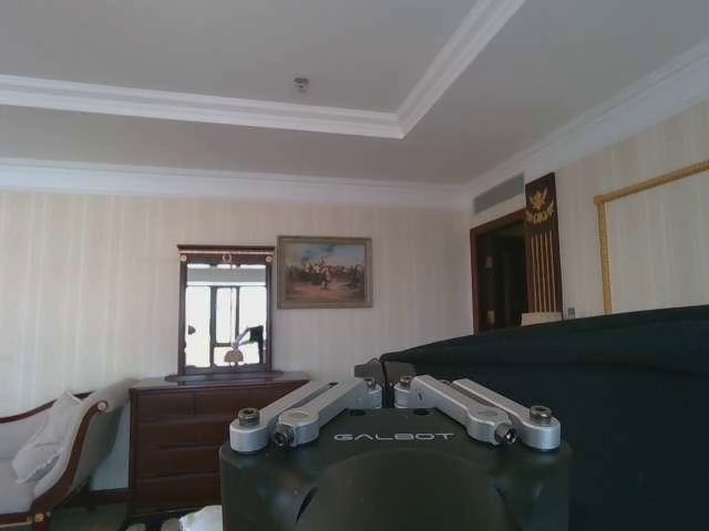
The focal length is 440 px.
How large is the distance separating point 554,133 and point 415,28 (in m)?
1.381

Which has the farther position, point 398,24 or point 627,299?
point 627,299

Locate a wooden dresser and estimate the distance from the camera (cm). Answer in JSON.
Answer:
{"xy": [198, 430], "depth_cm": 291.6}

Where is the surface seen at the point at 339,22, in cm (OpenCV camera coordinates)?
(-7.5, -112.3, 195.3)

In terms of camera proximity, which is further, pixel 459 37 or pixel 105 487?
pixel 105 487

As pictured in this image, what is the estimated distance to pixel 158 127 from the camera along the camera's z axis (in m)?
2.699

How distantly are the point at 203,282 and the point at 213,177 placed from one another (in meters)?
0.868

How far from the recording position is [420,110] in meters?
2.604

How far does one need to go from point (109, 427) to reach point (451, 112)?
300.9 centimetres

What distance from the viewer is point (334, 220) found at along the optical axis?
3.797 m

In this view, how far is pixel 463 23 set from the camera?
1.963 m

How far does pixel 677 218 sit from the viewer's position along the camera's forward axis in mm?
2110

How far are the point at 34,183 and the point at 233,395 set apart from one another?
2192 millimetres

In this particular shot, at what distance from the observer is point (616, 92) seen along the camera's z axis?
2.384 metres

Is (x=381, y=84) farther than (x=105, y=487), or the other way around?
(x=105, y=487)

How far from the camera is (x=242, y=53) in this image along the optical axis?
2163 millimetres

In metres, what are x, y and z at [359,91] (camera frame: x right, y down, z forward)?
(0.019, -1.064, 2.563)

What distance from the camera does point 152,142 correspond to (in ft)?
9.612
